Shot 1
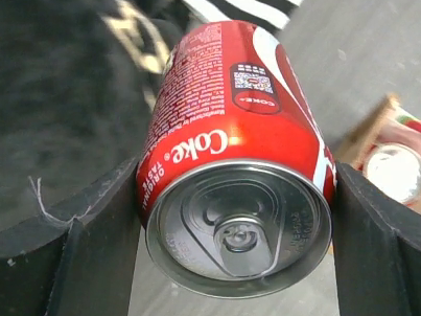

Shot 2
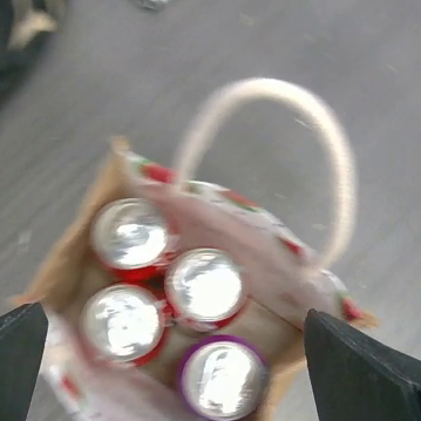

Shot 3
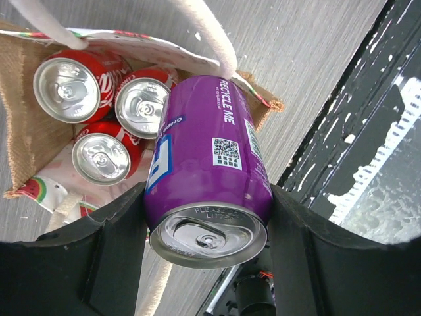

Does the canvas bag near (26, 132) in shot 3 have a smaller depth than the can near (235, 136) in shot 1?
No
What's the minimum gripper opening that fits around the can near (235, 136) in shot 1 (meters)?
0.059
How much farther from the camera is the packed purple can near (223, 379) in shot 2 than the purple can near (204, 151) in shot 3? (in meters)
0.205
